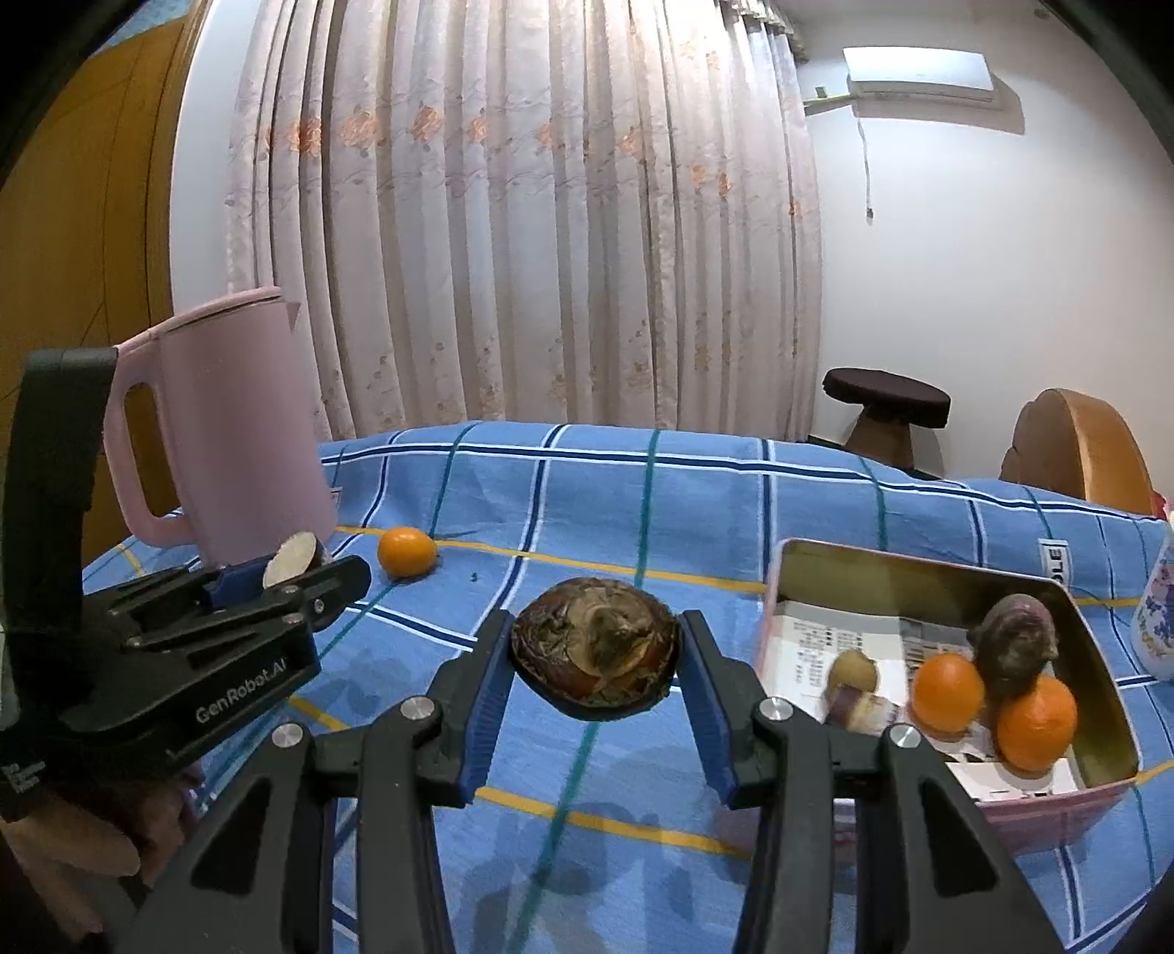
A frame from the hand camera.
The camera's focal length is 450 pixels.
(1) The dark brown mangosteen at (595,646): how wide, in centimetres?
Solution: That'd be about 4.1 cm.
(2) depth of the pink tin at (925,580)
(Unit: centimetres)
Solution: The camera is 19.7 cm from the pink tin at (925,580).
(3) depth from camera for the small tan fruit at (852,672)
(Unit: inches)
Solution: I'd say 6.5 in.
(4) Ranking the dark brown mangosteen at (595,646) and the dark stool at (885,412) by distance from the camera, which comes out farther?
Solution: The dark stool is further.
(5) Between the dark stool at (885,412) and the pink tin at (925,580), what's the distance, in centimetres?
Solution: Roughly 177.4 cm in a straight line.
